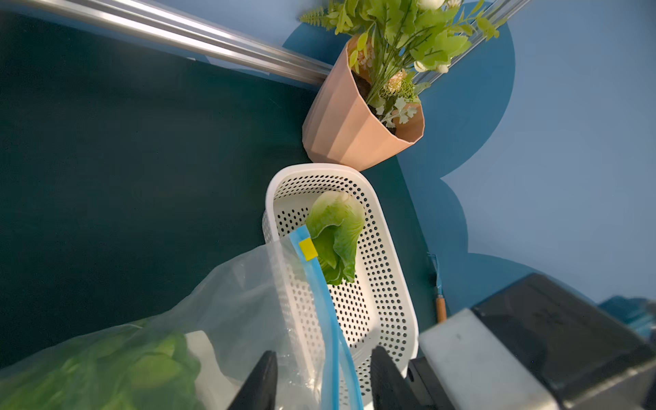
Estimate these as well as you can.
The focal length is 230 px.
> would moving the gripper left put more distance between it and the cabbage at pixel (336, 218)?
yes
> In the image, does the gripper appear to the left of the basket at pixel (377, 318)?
yes
> vertically in the picture, does the cabbage at pixel (336, 218) go down or up to reach the basket at pixel (377, 318)?
down
